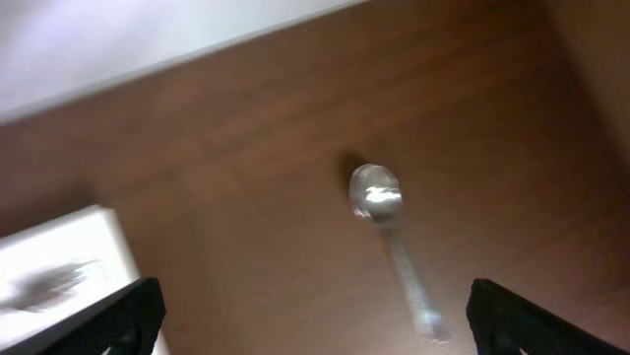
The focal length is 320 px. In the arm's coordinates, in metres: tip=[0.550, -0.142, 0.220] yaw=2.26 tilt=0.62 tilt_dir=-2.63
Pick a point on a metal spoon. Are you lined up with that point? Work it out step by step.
Metal spoon: at (375, 190)
Going straight down, the gripper lands at: (285, 252)
Offset right in the image ≈ 0.087 m
Offset up in the image ≈ 0.060 m
Image right, in the arm's axes = (cos(yaw), sin(yaw)) = (cos(2.26), sin(2.26)) = (-0.636, 0.772)
Image up, in the arm's axes = (-sin(yaw), cos(yaw)) = (-0.772, -0.636)
Move = offset right × image right + offset up × image up = 0.087 × (-0.636, 0.772) + 0.060 × (-0.772, -0.636) = (-0.102, 0.029) m
Goal = tip + move = (0.550, -0.142) + (-0.102, 0.029) = (0.448, -0.113) m
Length of the move = √((-0.102)² + 0.029²) = 0.106 m
Lined up (within 0.02 m)? 0.106 ≥ 0.02, so no
